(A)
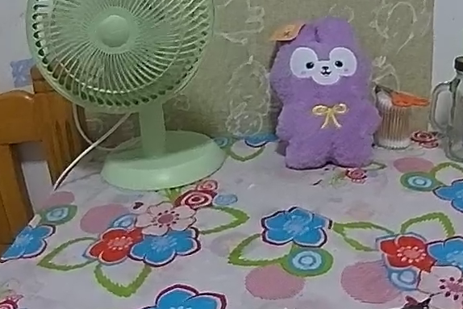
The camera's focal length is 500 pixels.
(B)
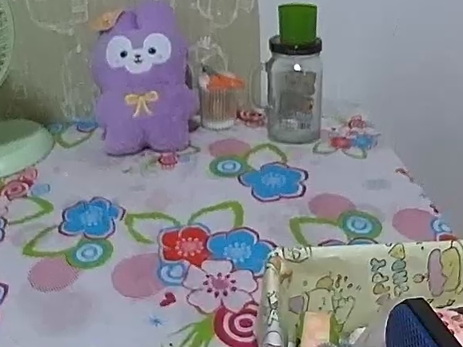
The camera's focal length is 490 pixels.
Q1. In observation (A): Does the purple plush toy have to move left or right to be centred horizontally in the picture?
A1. left

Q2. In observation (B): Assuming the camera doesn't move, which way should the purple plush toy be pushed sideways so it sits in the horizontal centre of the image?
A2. right

